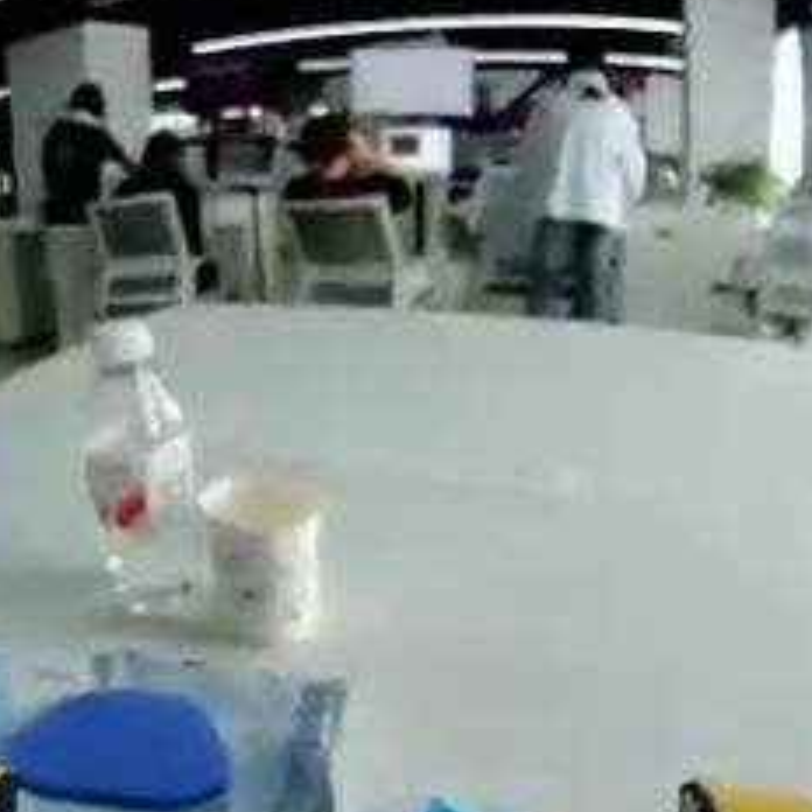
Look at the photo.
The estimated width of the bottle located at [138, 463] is 2.3 in.
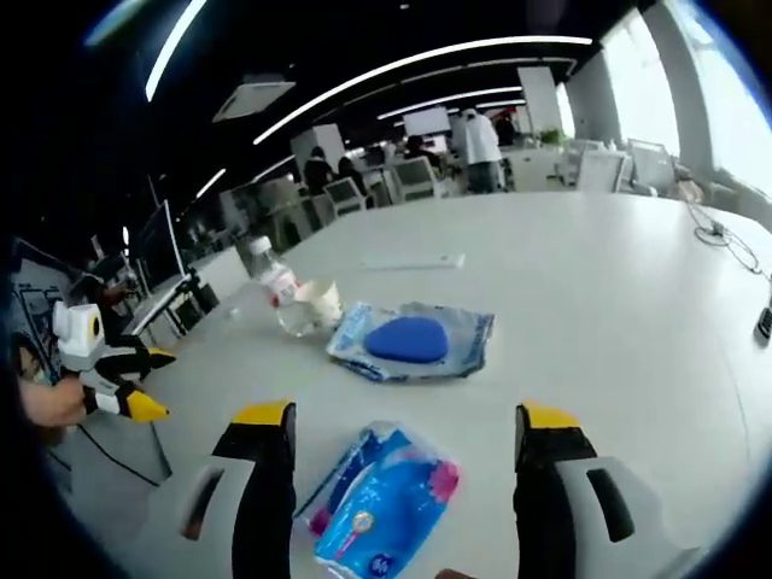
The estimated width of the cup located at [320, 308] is 2.1 in.
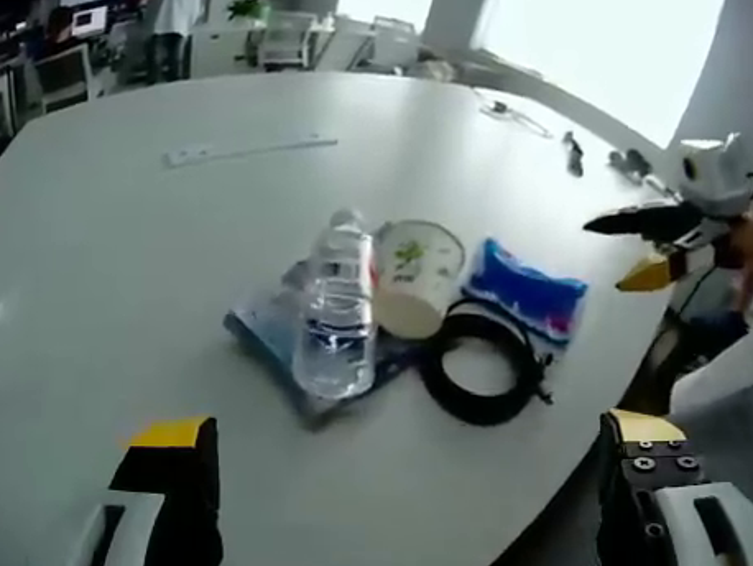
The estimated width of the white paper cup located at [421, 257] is 2.5 in.
